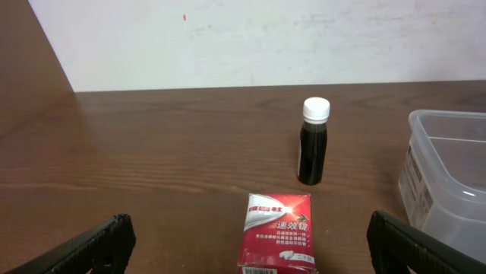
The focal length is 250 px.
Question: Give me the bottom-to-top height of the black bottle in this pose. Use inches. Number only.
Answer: 4.4

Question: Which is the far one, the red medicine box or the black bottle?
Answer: black bottle

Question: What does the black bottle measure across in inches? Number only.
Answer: 1.2

